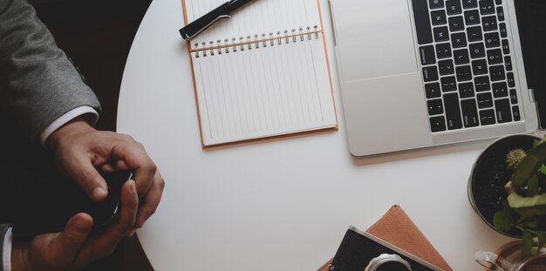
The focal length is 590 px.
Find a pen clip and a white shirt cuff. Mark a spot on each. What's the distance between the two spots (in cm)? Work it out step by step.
Pen clip: pixel (208, 25), depth ≈ 65.9 cm
White shirt cuff: pixel (67, 119), depth ≈ 63.4 cm
Difference in the image plane ≈ 18.2 cm
Depth difference = 65.9 − 63.4 = 2.5 cm
Straight-line distance = √(difference in the image plane² + depth difference²) = √(18.2² + 2.5²) = 18.4 cm
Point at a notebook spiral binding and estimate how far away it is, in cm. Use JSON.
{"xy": [255, 42], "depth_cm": 65.8}
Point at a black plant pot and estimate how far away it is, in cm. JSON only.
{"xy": [494, 178], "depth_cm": 60.5}
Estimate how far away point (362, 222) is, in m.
0.648
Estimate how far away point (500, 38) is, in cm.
64.7
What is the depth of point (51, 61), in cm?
64.3
